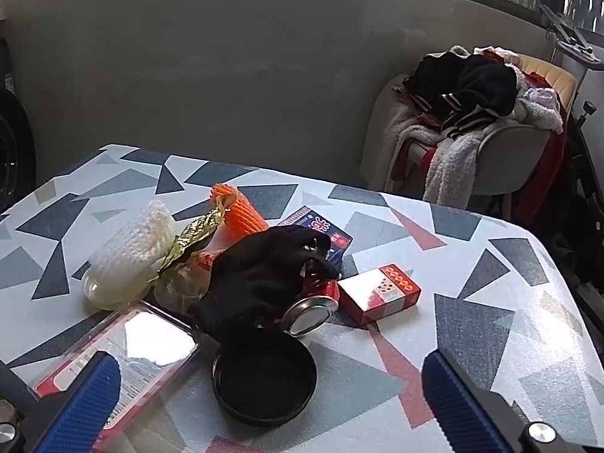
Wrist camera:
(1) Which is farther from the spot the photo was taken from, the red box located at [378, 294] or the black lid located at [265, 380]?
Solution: red box
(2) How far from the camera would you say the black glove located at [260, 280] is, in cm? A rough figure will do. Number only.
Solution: 37
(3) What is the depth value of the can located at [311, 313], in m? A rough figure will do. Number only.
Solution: 0.37
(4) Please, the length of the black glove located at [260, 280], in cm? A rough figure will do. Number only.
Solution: 16
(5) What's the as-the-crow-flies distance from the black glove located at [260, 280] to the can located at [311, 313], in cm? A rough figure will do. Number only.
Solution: 6
